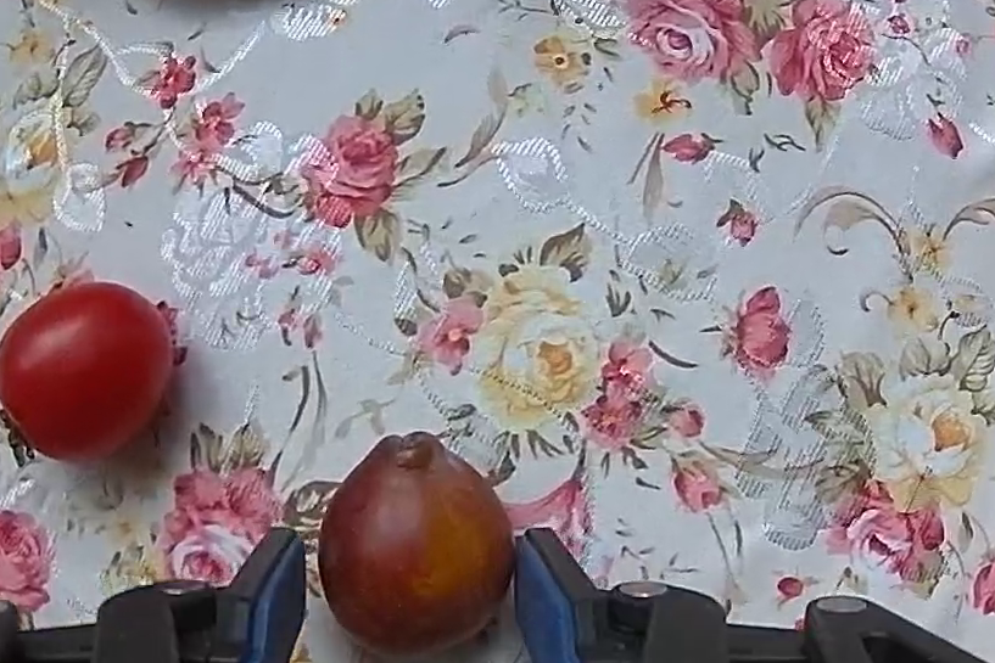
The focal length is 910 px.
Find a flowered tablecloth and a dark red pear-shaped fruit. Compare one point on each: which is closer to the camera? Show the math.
Flowered tablecloth: pixel (754, 138), depth ≈ 18.0 cm
Dark red pear-shaped fruit: pixel (415, 563), depth ≈ 14.8 cm
Compare the depths: 14.8 < 18.0
Answer: dark red pear-shaped fruit
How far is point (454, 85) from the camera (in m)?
0.187
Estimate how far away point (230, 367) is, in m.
0.184
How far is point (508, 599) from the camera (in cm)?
17.3
